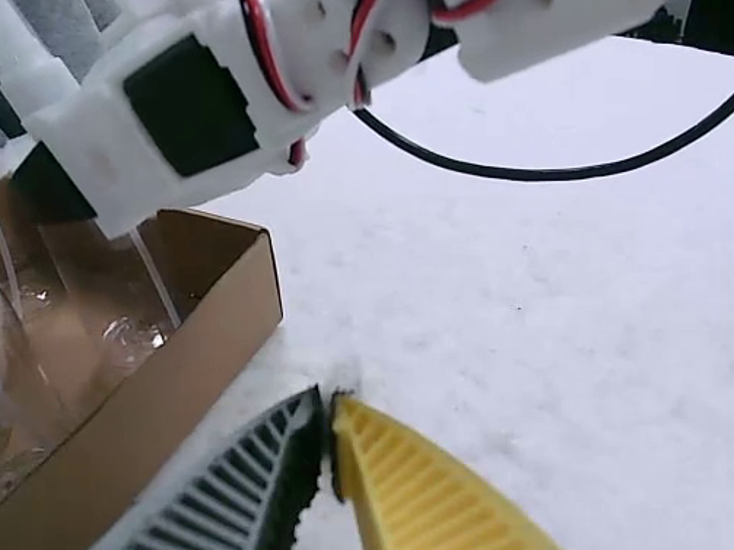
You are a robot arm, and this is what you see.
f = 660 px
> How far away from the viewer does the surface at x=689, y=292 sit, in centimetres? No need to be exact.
31 centimetres or so.
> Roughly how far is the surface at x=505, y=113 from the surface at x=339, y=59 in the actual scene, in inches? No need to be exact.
Roughly 15 inches in a straight line.
